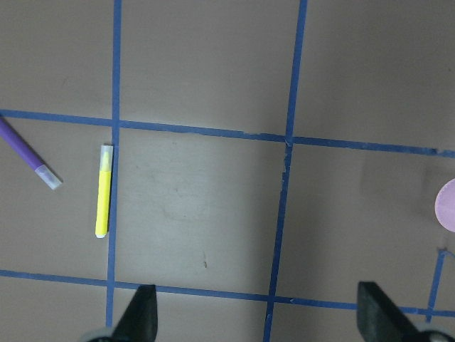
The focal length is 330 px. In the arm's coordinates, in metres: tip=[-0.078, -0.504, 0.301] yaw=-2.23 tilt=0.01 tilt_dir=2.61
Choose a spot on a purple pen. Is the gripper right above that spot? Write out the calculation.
Purple pen: pixel (8, 135)
Going straight down, the gripper lands at: (239, 186)
Gap right in the image: about -0.316 m
Gap up in the image: about 0.079 m
Image right, in the arm's axes = (cos(yaw), sin(yaw)) = (cos(-2.23), sin(-2.23)) = (-0.612, -0.790)
Image up, in the arm's axes = (-sin(yaw), cos(yaw)) = (0.790, -0.612)
Move = gap right * image right + gap up * image up = -0.316 * (-0.612, -0.790) + 0.079 * (0.790, -0.612) = (0.256, 0.201) m
New position = tip + move = (-0.078, -0.504) + (0.256, 0.201) = (0.178, -0.303) m
Distance to move = sqrt(0.256^2 + 0.201^2) = 0.325 m
Lined up (within 0.02 m)? 0.325 >= 0.02, so no
